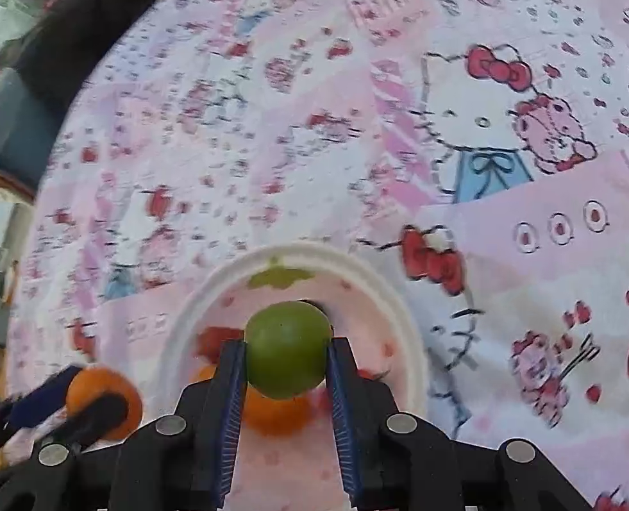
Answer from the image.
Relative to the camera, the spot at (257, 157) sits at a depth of 33 cm.
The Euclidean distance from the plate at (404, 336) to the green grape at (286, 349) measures 11 cm.
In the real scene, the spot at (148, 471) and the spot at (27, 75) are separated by 67 cm, point to point.
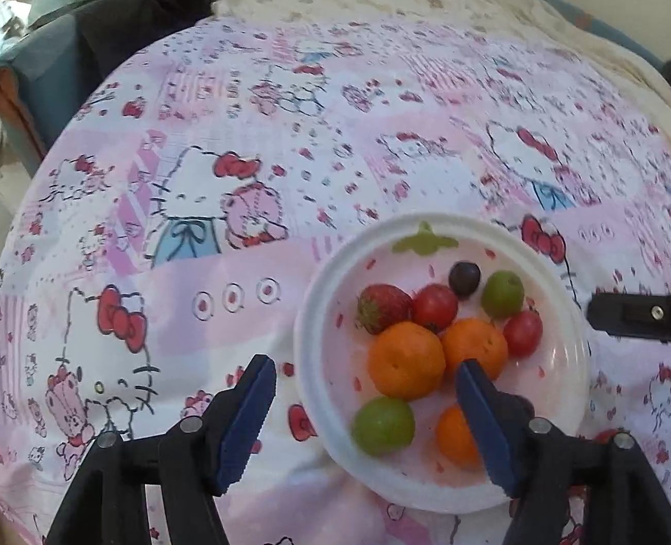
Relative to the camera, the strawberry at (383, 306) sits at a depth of 18 cm.
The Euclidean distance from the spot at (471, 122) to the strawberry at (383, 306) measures 26 cm.
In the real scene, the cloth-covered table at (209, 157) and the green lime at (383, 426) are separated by 25 cm, point to point.
